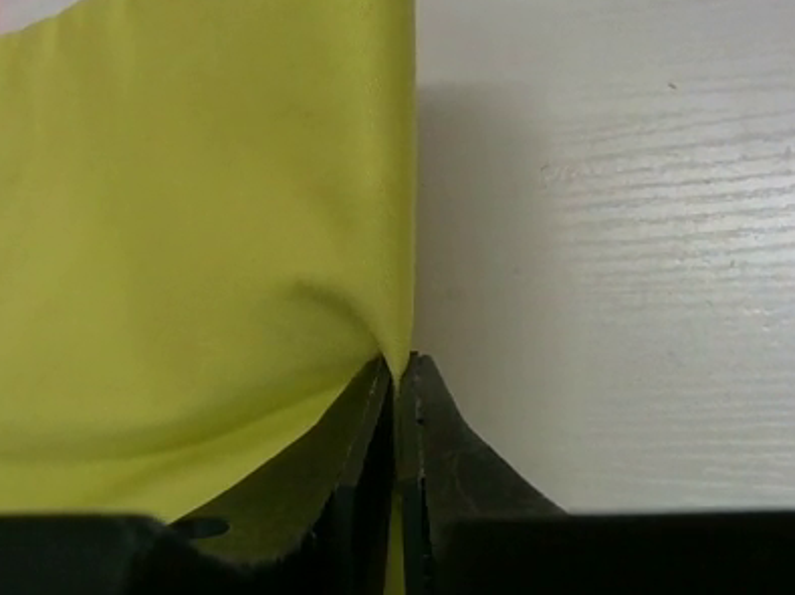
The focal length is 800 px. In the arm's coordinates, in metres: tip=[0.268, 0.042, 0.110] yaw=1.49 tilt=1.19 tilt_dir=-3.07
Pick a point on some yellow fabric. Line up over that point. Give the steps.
Yellow fabric: pixel (93, 249)
Where the gripper would land: (516, 418)
Offset right in the picture ≈ -0.120 m
Offset up in the picture ≈ 0.053 m
Picture right, in the arm's axes = (cos(yaw), sin(yaw)) = (cos(1.49), sin(1.49)) = (0.081, 0.997)
Picture up, in the arm's axes = (-sin(yaw), cos(yaw)) = (-0.997, 0.081)
Move = offset right × picture right + offset up × picture up = -0.120 × (0.081, 0.997) + 0.053 × (-0.997, 0.081) = (-0.063, -0.115) m
Goal = tip + move = (0.268, 0.042) + (-0.063, -0.115) = (0.205, -0.073) m
Distance to move = √((-0.063)² + (-0.115)²) = 0.131 m
Lined up to begin with (within 0.02 m)? 0.131 ≥ 0.02, so no
